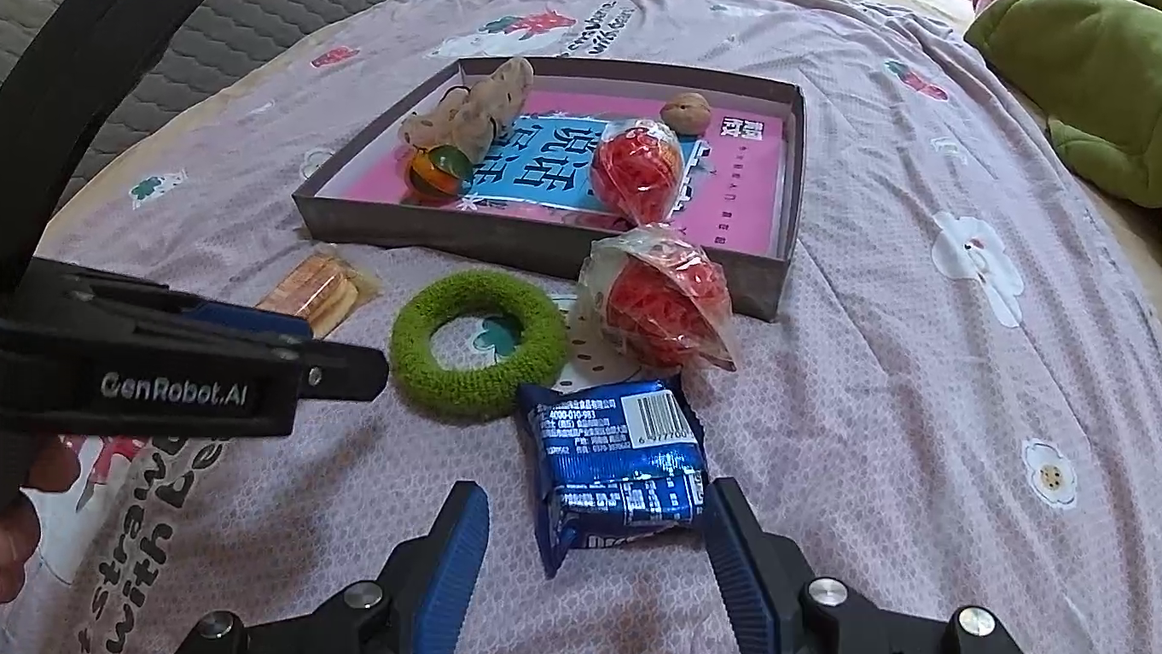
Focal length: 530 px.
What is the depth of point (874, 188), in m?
0.305
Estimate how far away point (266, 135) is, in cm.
41.2
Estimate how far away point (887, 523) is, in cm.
16.0
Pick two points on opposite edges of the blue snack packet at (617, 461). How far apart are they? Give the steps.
Physical span ~ 5.5 cm
Endpoints: (608, 385), (627, 542)
Span in pixels = sqrt((627 - 608)**2 + (542 - 385)**2) = 158 px
